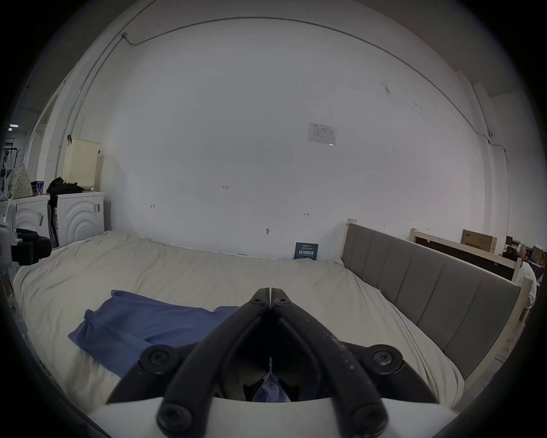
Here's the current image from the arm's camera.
Q1. How far does the camera sit from point (394, 327) (m)? Answer in JSON.
A1. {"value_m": 0.381}

Q2. Depth to point (373, 233), please. In m, please. Answer in JSON.
A2. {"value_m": 0.800}

Q3. Compute the depth of point (398, 323) in camera coordinates. In m, please. Answer in JSON.
A3. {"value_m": 0.389}

Q4. Which is further into the scene, point (345, 310) or point (257, 252)? Answer in JSON.
A4. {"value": "point (257, 252)"}

Q5. How far would I have to move to get from point (345, 310) to point (268, 242) in a straight line (m)? Answer in JSON.
A5. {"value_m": 0.751}

Q6. the depth at point (268, 242) (m)? Answer in JSON.
A6. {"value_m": 1.188}

Q7. Give me the depth of point (221, 149). In m, please. Answer in JSON.
A7. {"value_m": 1.085}

